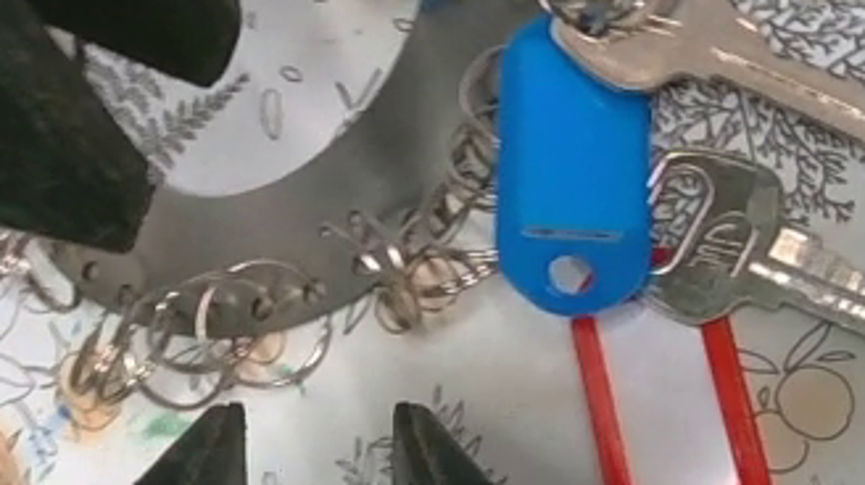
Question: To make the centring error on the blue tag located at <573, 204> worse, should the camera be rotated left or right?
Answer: left

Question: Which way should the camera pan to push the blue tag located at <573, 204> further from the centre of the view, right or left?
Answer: left

